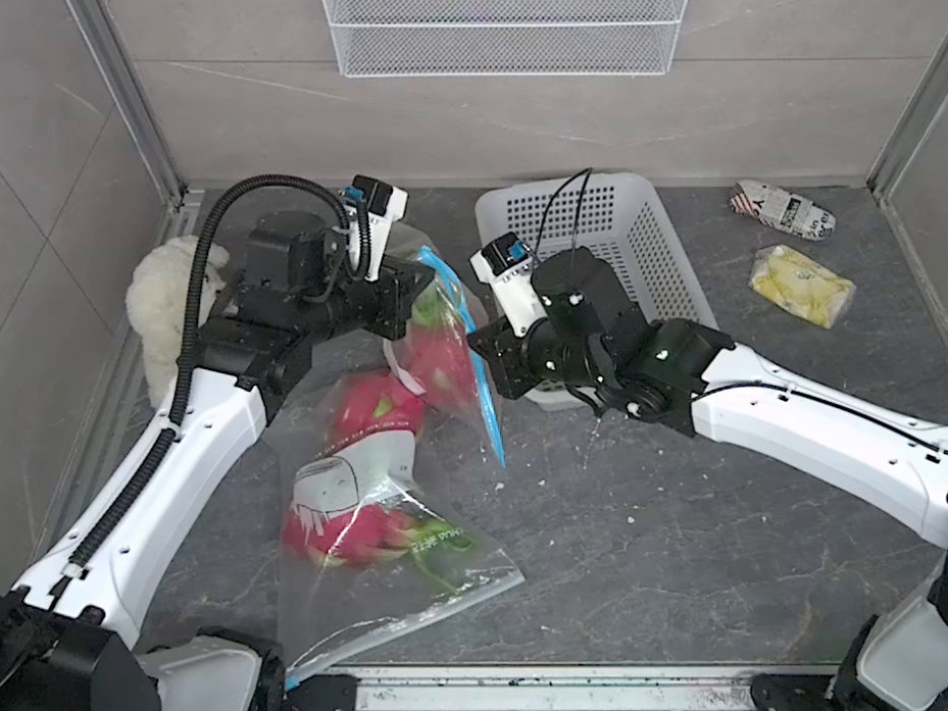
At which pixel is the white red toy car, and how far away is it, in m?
(783, 210), 1.151 m
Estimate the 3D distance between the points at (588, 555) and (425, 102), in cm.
67.9
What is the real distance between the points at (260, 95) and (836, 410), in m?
0.921
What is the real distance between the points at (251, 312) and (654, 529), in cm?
54.8
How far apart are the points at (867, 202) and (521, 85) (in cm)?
62.7
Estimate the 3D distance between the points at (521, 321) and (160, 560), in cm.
35.3
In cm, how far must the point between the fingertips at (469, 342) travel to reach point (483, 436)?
10.3
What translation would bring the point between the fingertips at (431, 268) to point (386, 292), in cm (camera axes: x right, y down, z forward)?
-3.4, 1.9, -9.9
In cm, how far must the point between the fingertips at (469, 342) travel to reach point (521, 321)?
11.5
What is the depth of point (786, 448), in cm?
52.2
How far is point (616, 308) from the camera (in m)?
0.607
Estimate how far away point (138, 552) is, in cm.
44.0
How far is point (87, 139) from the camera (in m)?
1.050
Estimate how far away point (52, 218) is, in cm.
95.6
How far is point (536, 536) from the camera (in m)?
0.869
